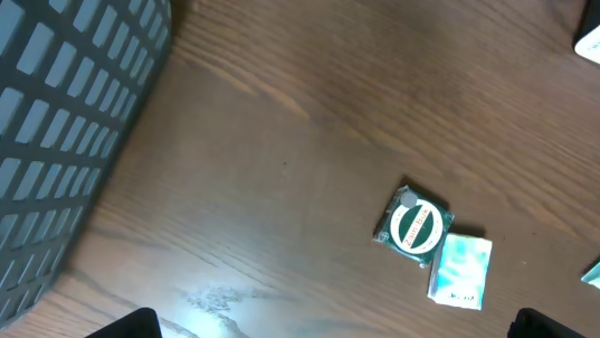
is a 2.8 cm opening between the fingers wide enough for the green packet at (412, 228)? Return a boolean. false
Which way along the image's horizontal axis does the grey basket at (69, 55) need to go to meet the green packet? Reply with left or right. right
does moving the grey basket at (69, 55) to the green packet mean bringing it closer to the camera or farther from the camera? farther
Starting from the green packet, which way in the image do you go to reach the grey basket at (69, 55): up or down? up
